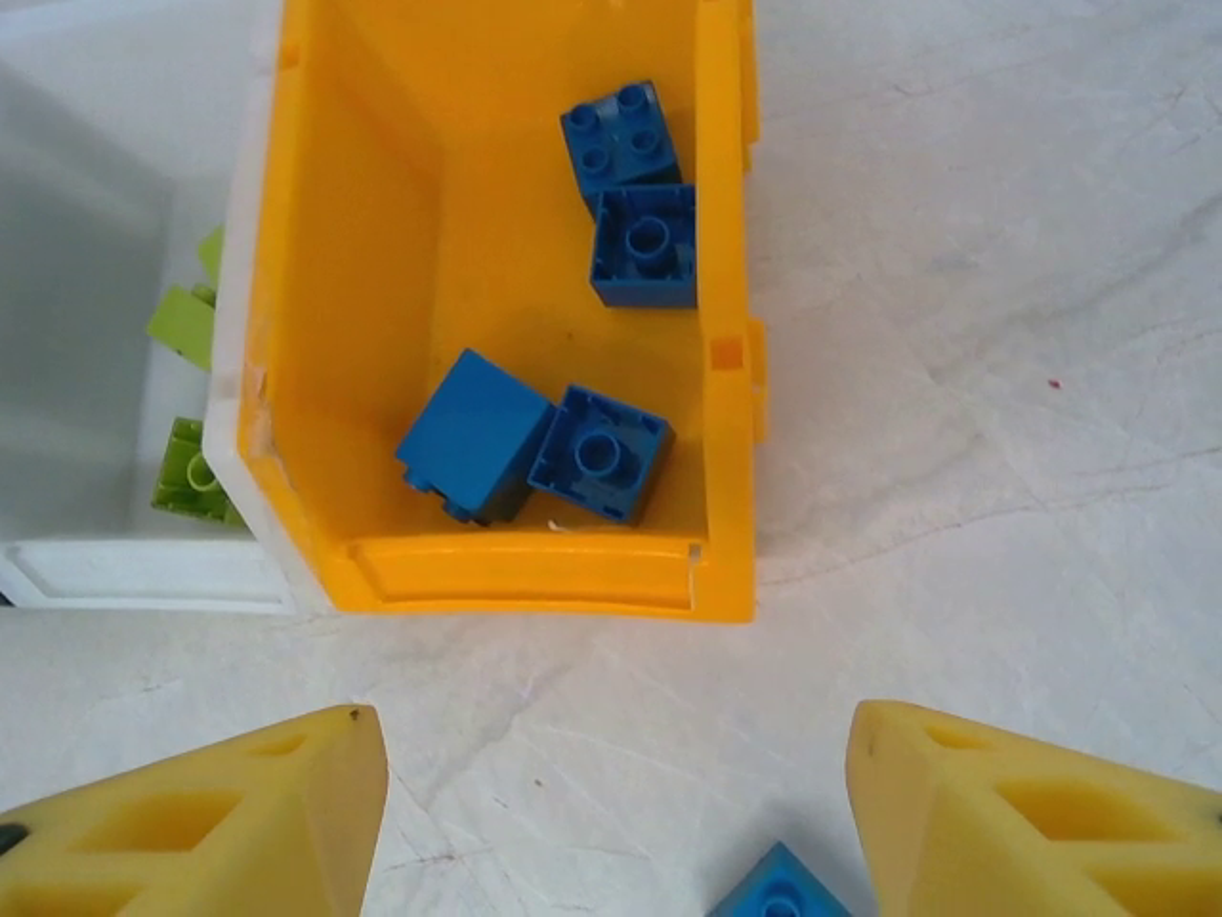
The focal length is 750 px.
- the lime green square lego at x=184, y=319 depth estimate: 24.6 centimetres
- the blue brick at x=604, y=447 distance to camera: 21.5 centimetres
- the blue lego at x=468, y=449 real width: 3.5 centimetres
- the blue lego at x=468, y=449 observed depth: 21.2 centimetres
